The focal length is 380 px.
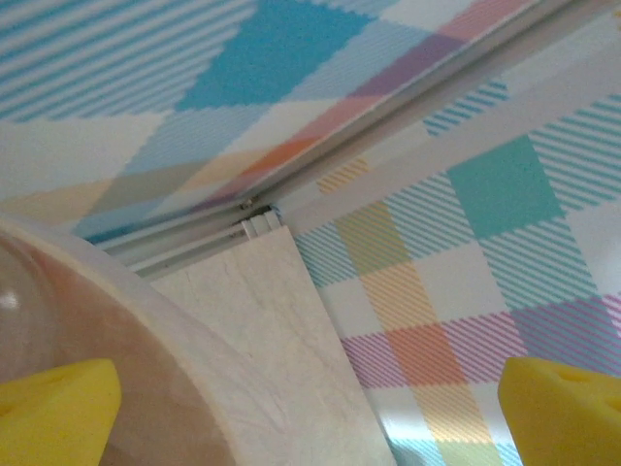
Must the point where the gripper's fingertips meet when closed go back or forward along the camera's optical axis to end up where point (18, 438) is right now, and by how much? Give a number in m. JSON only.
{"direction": "back", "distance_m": 0.031}

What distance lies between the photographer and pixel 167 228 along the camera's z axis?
0.49 m

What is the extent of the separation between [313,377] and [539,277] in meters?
0.31

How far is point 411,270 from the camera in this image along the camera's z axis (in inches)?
19.24

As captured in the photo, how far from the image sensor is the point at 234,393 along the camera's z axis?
0.409ft

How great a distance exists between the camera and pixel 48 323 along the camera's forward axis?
11.7 cm

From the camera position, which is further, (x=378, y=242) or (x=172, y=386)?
(x=378, y=242)

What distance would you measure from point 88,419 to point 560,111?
41.3 centimetres

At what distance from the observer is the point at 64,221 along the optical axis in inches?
11.97

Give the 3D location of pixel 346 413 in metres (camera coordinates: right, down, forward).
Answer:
(0.061, 0.261, 0.554)

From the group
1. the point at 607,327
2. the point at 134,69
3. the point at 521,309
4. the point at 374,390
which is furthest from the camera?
the point at 374,390

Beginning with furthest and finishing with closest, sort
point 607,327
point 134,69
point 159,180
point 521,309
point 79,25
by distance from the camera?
point 521,309 → point 607,327 → point 159,180 → point 134,69 → point 79,25

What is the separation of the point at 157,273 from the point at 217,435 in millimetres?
342

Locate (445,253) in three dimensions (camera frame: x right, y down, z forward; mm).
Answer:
(168, 23, 454)

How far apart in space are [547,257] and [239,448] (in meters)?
0.38

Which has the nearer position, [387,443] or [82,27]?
[82,27]

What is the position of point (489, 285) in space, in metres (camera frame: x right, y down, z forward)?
(0.211, 0.059, 0.434)

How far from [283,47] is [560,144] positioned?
29.7 cm

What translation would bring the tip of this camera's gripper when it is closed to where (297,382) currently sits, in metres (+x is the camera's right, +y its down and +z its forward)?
(-0.011, 0.164, 0.419)

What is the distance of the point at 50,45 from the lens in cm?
11.9

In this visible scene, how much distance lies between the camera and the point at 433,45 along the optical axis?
297 mm

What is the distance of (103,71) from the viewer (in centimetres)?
14.3

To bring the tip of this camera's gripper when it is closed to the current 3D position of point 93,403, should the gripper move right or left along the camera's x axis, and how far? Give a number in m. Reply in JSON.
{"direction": "left", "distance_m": 0.047}

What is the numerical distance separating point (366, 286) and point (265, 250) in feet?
0.50

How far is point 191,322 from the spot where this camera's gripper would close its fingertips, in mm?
50

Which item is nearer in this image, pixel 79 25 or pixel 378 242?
pixel 79 25

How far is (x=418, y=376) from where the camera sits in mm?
531
